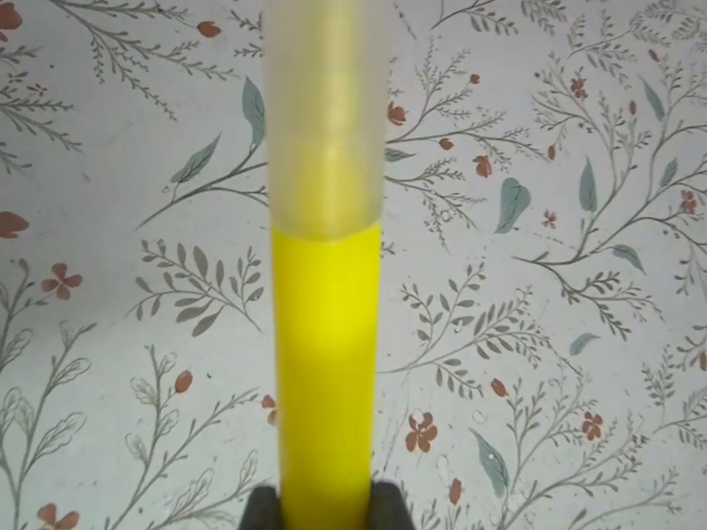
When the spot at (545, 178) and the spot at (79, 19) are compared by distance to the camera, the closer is the spot at (79, 19).
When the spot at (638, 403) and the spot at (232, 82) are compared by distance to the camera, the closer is the spot at (232, 82).
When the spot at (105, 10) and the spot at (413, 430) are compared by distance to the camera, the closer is the spot at (105, 10).
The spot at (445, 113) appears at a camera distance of 28 cm.
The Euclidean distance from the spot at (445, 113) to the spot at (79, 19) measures 18 cm.
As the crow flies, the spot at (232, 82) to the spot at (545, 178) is 18 cm.
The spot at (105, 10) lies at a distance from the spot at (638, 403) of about 32 cm.
